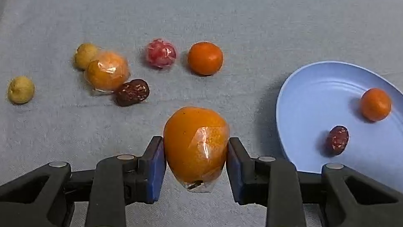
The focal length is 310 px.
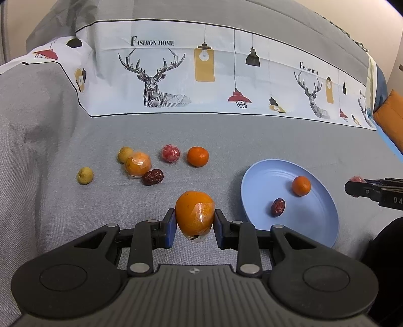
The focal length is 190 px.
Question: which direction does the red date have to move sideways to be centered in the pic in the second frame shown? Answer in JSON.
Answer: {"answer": "left"}

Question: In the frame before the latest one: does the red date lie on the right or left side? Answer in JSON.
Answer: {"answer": "right"}

